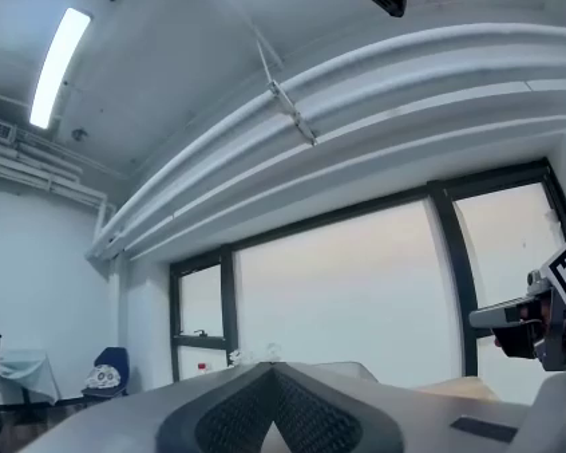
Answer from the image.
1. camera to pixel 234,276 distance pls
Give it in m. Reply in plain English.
Pixel 234,276 is at a depth of 1.693 m.
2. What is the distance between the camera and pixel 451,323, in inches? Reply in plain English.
From the lens, pixel 451,323 is about 35.6 in away.
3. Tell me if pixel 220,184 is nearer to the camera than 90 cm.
No
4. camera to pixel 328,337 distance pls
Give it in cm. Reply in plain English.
The camera is separated from pixel 328,337 by 120.5 cm.
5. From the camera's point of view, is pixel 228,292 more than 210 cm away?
No
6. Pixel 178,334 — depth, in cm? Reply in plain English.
Along the camera's viewing axis, pixel 178,334 is 179.2 cm out.
